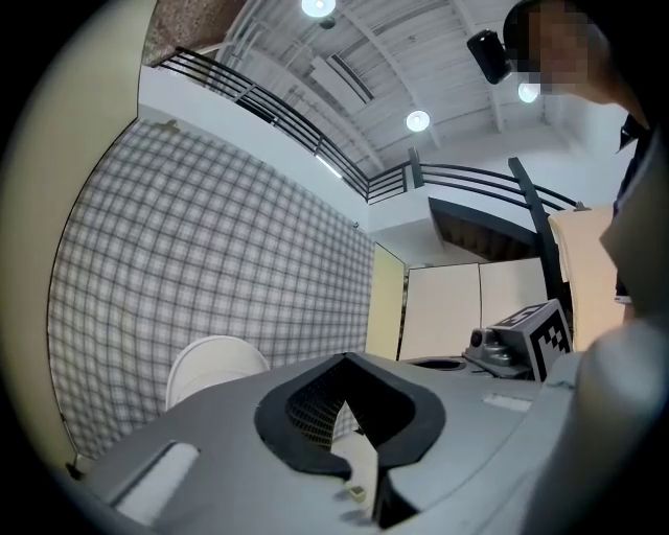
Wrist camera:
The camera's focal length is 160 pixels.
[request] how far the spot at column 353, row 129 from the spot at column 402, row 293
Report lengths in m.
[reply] 3.80m
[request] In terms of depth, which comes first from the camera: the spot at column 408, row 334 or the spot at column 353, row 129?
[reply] The spot at column 408, row 334
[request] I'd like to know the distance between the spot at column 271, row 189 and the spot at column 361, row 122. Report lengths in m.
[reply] 3.83m
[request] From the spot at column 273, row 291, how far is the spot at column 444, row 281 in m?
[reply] 1.72m
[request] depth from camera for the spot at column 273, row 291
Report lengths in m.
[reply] 0.70m
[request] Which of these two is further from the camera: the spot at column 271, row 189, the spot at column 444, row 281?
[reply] The spot at column 444, row 281
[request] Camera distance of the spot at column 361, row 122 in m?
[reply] 2.90m
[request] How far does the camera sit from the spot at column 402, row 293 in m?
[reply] 1.68m
